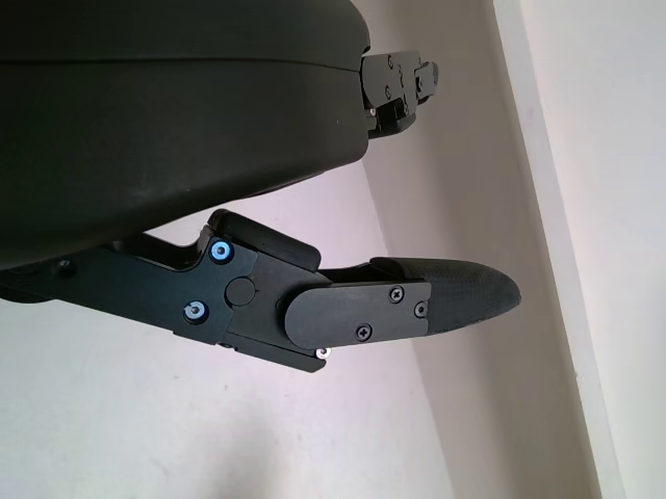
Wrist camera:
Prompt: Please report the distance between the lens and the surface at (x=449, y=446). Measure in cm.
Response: 55.0 cm

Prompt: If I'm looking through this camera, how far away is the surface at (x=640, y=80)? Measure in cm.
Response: 37.2 cm

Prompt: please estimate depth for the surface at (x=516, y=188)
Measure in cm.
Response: 43.6 cm

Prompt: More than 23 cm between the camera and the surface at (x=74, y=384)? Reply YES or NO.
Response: NO

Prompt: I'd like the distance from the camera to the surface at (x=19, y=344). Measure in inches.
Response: 5.8 in

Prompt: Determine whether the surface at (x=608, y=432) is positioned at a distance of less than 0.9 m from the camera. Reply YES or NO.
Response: YES

